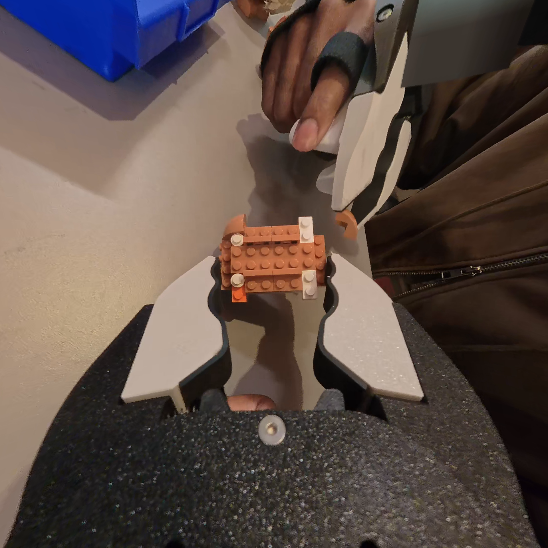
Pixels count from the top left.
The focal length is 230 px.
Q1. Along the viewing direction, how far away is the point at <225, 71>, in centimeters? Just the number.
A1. 24.4

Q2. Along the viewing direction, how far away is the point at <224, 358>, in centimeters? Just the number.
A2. 7.2

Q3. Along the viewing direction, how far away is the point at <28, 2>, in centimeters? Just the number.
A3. 13.1

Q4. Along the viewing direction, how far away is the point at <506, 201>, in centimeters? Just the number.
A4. 22.1

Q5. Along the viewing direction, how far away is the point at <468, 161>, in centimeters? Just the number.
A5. 27.1

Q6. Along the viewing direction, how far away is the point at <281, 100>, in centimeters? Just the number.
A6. 17.2

